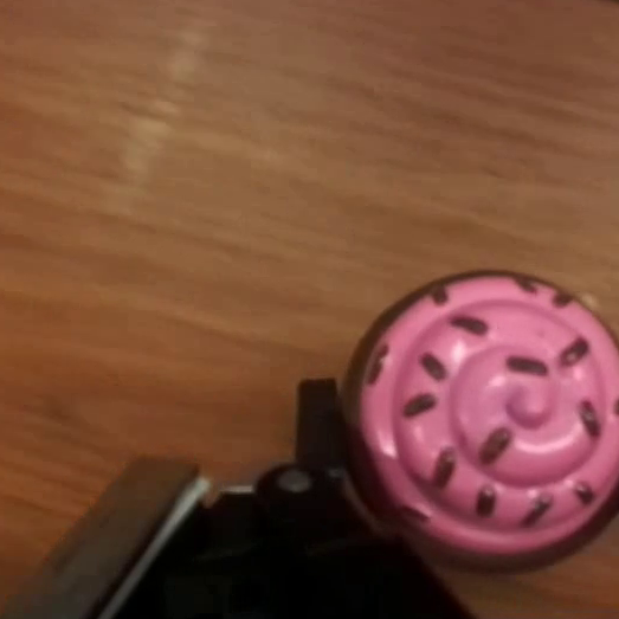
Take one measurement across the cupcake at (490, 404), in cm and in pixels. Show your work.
Actual span ≈ 4.6 cm
Endpoints: (480, 273), (504, 566)
Span in pixels = √((504 − 480)² + (566 − 273)²) = 294 px
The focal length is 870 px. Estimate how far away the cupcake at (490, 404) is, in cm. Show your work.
Distance = focal length × actual span / span in pixels = 870 × 4.6 / 294 = 13.6 cm
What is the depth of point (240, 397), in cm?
20.7
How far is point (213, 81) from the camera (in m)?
0.208
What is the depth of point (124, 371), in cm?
20.6
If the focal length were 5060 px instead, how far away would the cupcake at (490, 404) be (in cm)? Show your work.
Distance = focal length × actual span / span in pixels = 5060 × 4.6 / 294 = 79.2 cm
